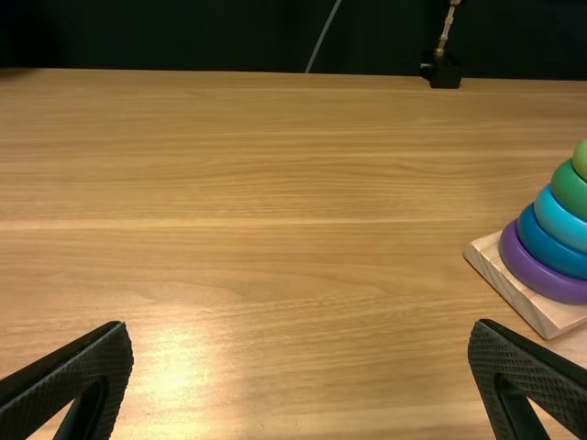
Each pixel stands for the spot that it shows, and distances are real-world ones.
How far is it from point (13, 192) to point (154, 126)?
0.162 m

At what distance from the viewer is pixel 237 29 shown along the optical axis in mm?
533

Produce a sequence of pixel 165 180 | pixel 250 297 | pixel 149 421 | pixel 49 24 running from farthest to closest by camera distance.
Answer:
1. pixel 49 24
2. pixel 165 180
3. pixel 250 297
4. pixel 149 421

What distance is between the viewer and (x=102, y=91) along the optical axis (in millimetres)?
497

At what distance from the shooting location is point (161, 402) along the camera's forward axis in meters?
0.198

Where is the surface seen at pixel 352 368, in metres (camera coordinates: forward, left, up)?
(0.219, -0.034, -0.092)

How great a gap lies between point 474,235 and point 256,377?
222 mm

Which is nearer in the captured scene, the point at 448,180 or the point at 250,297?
the point at 250,297

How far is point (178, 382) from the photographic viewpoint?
8.13 inches

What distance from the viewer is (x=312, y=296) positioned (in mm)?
257

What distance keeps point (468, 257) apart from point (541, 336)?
0.243ft

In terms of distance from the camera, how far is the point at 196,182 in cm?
35.1

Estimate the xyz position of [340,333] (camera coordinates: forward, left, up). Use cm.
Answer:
(23.6, -2.9, -7.6)

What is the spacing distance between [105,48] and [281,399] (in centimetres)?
56.3

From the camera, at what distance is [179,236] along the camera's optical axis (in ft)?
0.967

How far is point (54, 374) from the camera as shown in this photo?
2.49 inches

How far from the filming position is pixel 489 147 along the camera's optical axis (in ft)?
1.415

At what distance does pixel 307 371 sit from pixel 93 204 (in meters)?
0.239

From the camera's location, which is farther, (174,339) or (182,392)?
(174,339)

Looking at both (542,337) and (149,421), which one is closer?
(149,421)

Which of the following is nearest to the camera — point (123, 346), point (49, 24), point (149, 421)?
point (123, 346)

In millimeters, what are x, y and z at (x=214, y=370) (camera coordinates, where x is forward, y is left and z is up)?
(213, 49, -91)

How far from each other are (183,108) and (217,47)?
0.473ft
